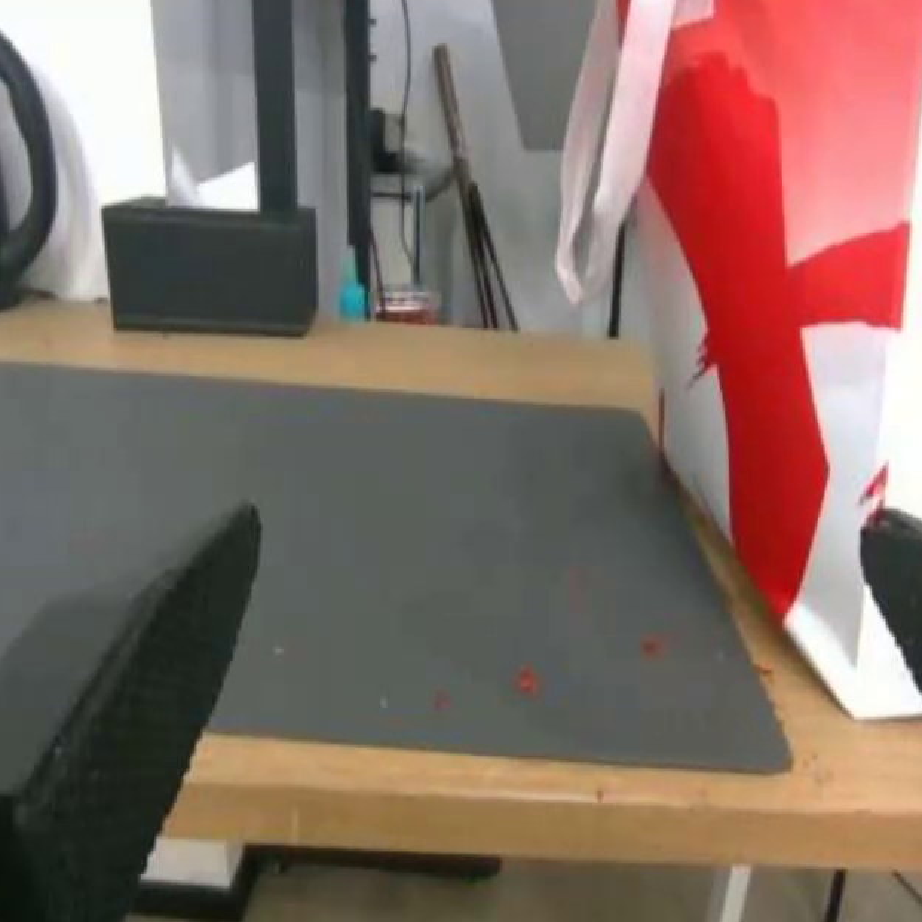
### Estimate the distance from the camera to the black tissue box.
around 76.5 cm

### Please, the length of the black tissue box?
around 21.1 cm

